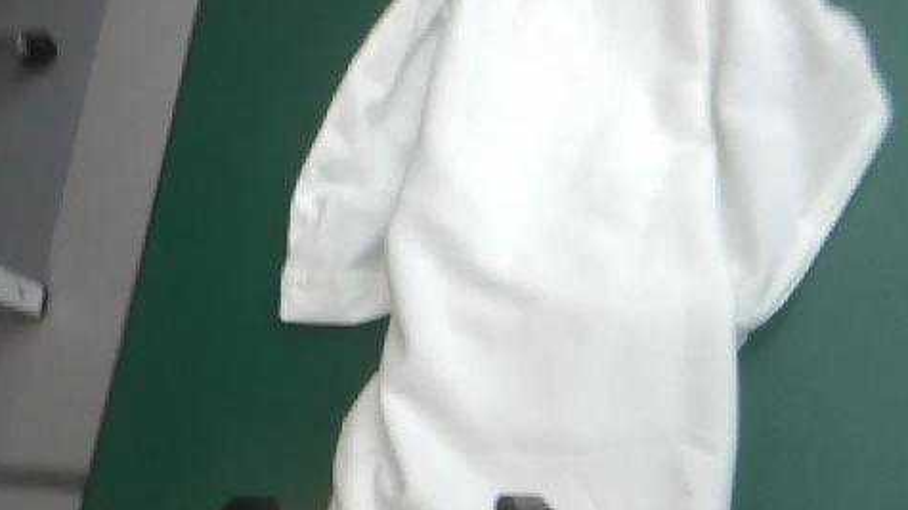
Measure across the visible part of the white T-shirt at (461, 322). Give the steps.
True span ≈ 21.1 cm
Opposite edges: (286, 266), (737, 412)
Span in pixels = √((737 − 286)² + (412 − 266)²) = 474 px
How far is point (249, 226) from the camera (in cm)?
48.0
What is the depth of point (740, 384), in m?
0.380
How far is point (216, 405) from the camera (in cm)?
45.4
